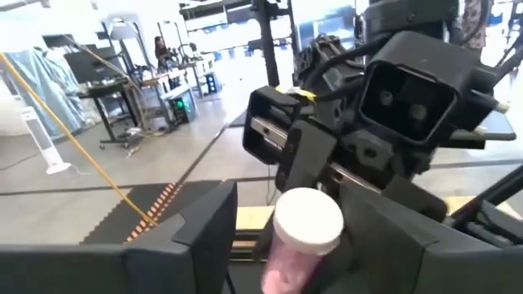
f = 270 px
What horizontal-and-vertical displacement aligns the gripper with the pink bottle seen at [308, 220]? Answer: Right 0.6 cm; down 0.2 cm.
How far off is the pink bottle seen at [308, 220] from whoever took this picture? Answer: 9.7 cm.
